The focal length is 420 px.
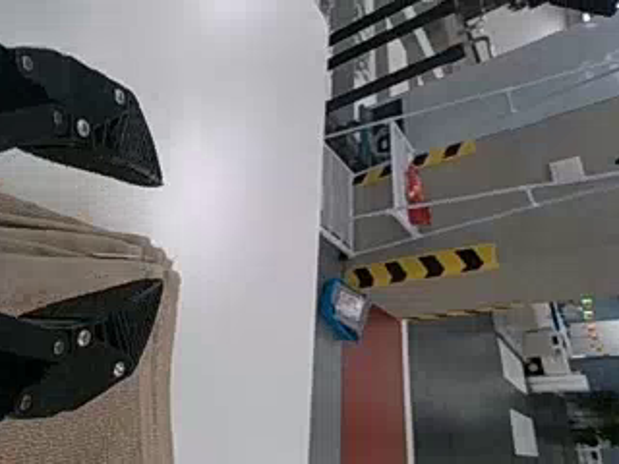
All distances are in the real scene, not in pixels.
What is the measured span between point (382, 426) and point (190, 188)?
2393mm

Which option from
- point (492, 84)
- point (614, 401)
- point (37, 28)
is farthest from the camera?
point (614, 401)

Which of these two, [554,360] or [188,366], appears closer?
[188,366]

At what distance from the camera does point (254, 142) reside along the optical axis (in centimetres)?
48.1

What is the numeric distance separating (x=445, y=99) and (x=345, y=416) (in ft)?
6.01

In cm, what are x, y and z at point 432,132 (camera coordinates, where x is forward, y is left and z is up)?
(238.2, -69.8, 56.6)

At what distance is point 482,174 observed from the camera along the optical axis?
6.957 ft

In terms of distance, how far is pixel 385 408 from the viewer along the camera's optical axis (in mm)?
2501

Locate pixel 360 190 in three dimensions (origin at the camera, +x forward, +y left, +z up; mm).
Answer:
(2498, -304, 247)

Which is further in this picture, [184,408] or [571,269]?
[571,269]

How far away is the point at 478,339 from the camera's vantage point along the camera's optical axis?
4.88 metres

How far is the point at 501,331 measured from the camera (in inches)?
243.01

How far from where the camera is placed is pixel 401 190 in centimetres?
199.2

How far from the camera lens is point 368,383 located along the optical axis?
2383 millimetres

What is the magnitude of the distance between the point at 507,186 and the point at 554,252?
0.38 metres

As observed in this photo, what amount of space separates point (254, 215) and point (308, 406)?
0.707ft

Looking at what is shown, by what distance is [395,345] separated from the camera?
110.29 inches

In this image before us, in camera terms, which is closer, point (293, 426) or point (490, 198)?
point (293, 426)

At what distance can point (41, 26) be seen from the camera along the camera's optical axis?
292 millimetres

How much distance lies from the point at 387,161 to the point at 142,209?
230.1 centimetres

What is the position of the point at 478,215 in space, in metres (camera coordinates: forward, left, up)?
(2.040, -0.823, 0.080)

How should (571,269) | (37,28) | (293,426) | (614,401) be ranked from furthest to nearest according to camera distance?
(614,401), (571,269), (293,426), (37,28)

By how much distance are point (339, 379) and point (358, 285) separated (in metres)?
0.51
